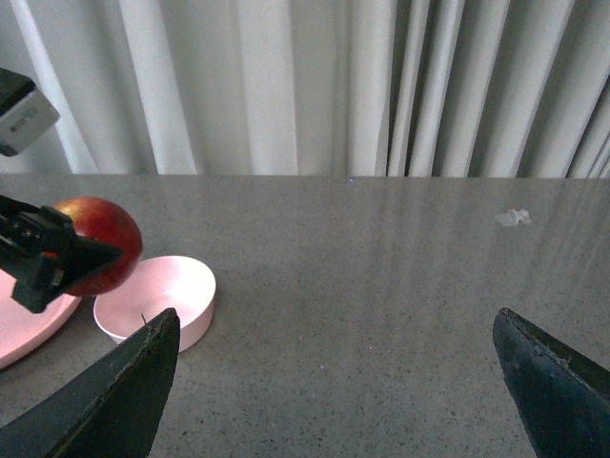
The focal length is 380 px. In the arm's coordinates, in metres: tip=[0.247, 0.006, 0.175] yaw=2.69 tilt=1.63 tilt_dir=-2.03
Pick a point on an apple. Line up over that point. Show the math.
Apple: pixel (118, 228)
Spot straight below the gripper: below the image
Offset right in the image ≈ -0.163 m
Offset up in the image ≈ 0.198 m
Image right, in the arm's axes = (cos(yaw), sin(yaw)) = (cos(2.69), sin(2.69)) = (-0.900, 0.436)
Image up, in the arm's axes = (-sin(yaw), cos(yaw)) = (-0.436, -0.900)
Move = offset right · image right + offset up · image up = -0.163 · (-0.900, 0.436) + 0.198 · (-0.436, -0.900) = (0.060, -0.249) m
Target = tip + move = (0.247, 0.006) + (0.060, -0.249) = (0.307, -0.243) m
Distance to move = √(0.060² + (-0.249)²) = 0.256 m
Lined up before moving (within 0.02 m)? 0.256 ≥ 0.02, so no
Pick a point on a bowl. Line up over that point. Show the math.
Bowl: pixel (168, 297)
Spot straight below the gripper: below the image
Offset right in the image ≈ -0.172 m
Offset up in the image ≈ 0.276 m
Image right, in the arm's axes = (cos(yaw), sin(yaw)) = (cos(2.69), sin(2.69)) = (-0.900, 0.436)
Image up, in the arm's axes = (-sin(yaw), cos(yaw)) = (-0.436, -0.900)
Move = offset right · image right + offset up · image up = -0.172 · (-0.900, 0.436) + 0.276 · (-0.436, -0.900) = (0.034, -0.323) m
Target = tip + move = (0.247, 0.006) + (0.034, -0.323) = (0.281, -0.317) m
Distance to move = √(0.034² + (-0.323)²) = 0.325 m
Lined up before moving (within 0.02 m)? 0.325 ≥ 0.02, so no
